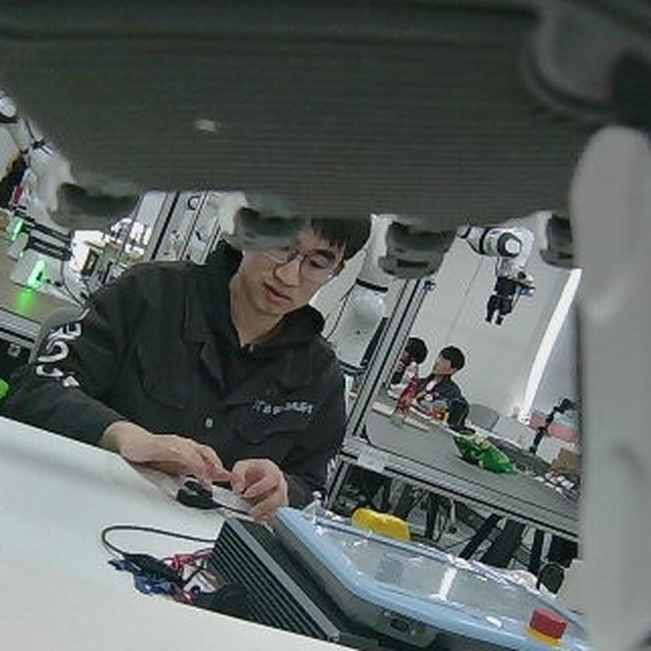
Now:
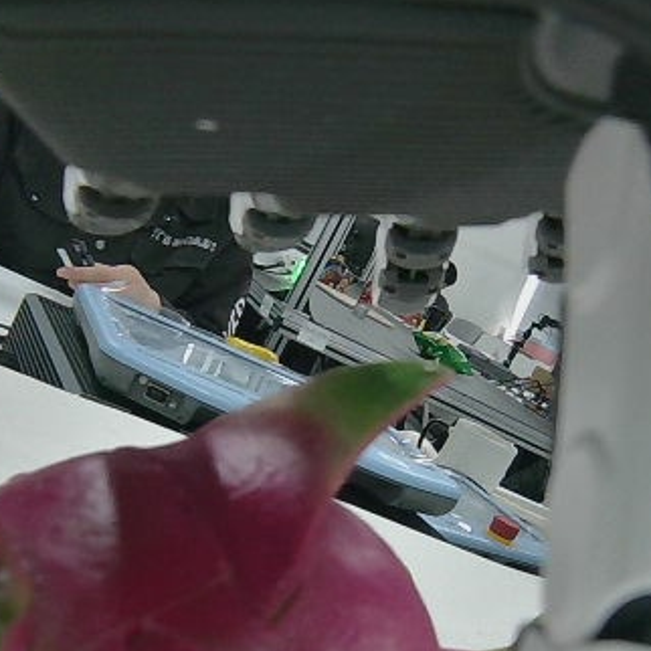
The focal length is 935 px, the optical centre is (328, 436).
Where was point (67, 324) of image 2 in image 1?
[278, 549]
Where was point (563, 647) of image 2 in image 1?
on the gripper
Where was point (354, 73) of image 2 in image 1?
on the gripper
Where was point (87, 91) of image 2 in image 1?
on the gripper
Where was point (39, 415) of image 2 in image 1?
out of view
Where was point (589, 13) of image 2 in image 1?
on the gripper
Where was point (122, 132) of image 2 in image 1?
on the gripper
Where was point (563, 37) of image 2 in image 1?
on the gripper
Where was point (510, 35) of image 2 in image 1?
on the gripper
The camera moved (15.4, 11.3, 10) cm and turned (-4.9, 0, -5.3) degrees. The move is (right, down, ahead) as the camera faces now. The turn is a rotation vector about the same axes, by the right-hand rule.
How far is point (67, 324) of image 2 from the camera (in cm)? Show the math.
In image 1: (278, 549)
Lens distortion: small
Corrected for the turn = (278, 549) rotated by (4.9, 0, 5.3) degrees = (272, 464)
Parallax in x = 272 − 67 = 205 px
Pixels from centre = 272 − 328 = -56 px
Depth = (focal length × move right − pixels from centre × move ahead) ÷ parallax = (935 × 15.4 − (-56) × 10) ÷ 205 = (14399 − (-560)) ÷ 205 = 14959 ÷ 205 = 73.0 cm
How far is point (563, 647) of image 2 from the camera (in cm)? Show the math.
In image 1: it moves with the camera, so can't triangulate
Estimated depth ≈ 7.8 cm
